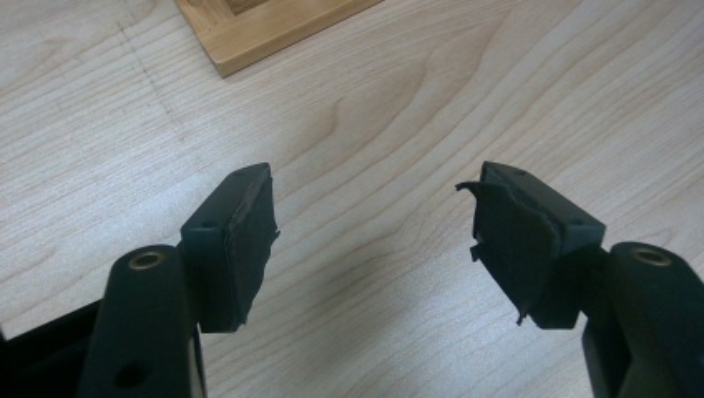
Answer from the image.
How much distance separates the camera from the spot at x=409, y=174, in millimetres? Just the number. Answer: 164
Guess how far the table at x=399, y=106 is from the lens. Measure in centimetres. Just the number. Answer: 17.3
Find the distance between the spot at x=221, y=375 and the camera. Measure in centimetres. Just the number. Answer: 13.6
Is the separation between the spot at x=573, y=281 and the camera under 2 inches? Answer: No.
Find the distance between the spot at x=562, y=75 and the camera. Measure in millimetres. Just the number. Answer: 184
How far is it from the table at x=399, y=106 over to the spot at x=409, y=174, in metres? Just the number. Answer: 0.035
